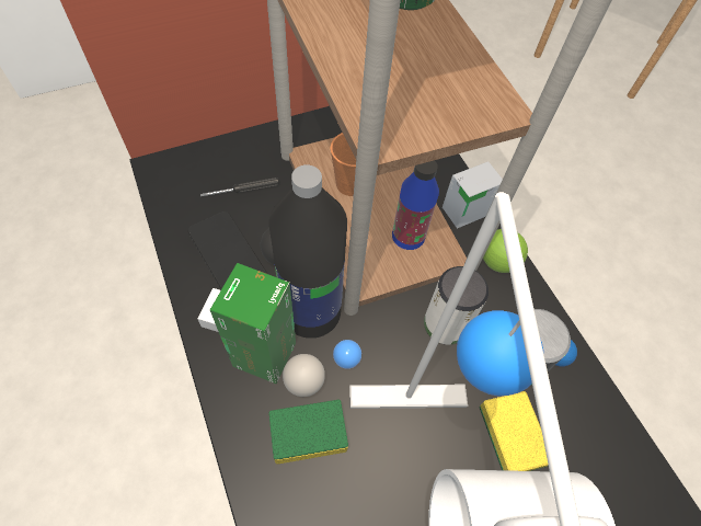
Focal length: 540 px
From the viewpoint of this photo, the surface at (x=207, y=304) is 0.770 m away.
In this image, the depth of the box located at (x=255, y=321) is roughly 0.593 m.
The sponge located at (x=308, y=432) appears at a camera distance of 0.683 m.
